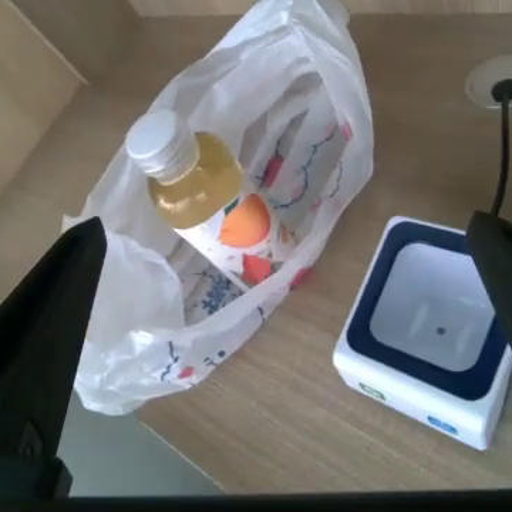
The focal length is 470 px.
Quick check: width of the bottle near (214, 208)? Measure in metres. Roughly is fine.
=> 0.06
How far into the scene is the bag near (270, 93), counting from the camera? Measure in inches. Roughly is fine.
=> 18
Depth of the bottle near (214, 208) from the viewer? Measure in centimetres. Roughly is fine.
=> 30
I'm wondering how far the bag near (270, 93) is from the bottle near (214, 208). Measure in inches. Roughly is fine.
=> 9
